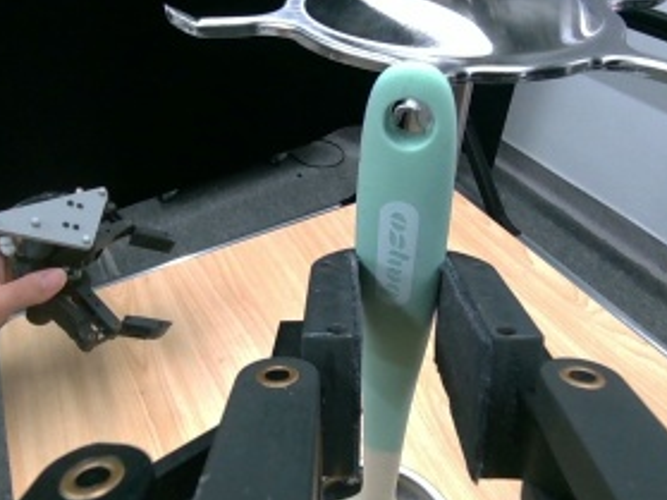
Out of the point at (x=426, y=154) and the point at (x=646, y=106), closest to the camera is the point at (x=426, y=154).
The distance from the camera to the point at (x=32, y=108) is four feet.
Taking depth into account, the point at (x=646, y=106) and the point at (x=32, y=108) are five feet apart.
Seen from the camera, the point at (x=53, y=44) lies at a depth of four feet.
